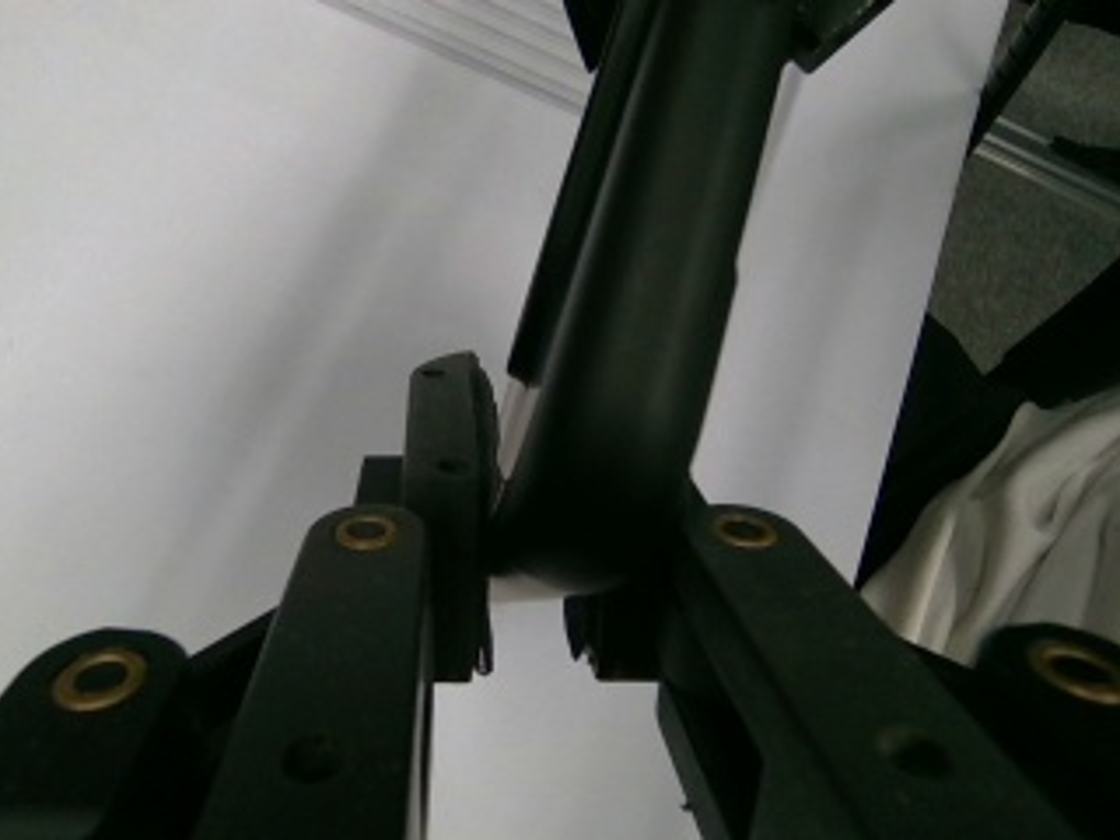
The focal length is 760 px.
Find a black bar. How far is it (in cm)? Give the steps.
Location: (593, 495)
Endpoints: (577, 272), (726, 308)
Apparent span = √((726 − 577)² + (308 − 272)²) = 153 px
Real span ≈ 1.5 cm
Depth = focal length × real span ÷ apparent span = 760 × 1.5 ÷ 153 = 7.5 cm
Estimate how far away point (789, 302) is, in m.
0.259
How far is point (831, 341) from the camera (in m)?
0.257
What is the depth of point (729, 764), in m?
0.071
